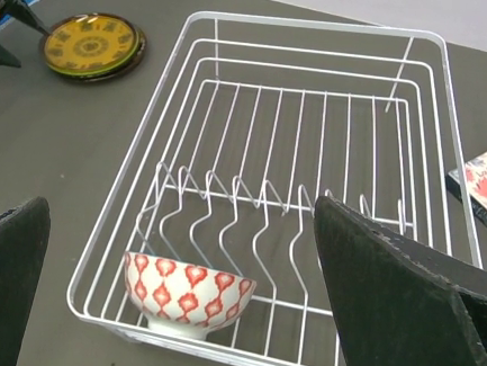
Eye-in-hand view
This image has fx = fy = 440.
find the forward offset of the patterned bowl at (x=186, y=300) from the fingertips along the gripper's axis 0.042 m
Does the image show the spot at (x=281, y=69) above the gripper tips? yes
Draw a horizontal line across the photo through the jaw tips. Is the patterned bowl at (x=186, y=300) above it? no
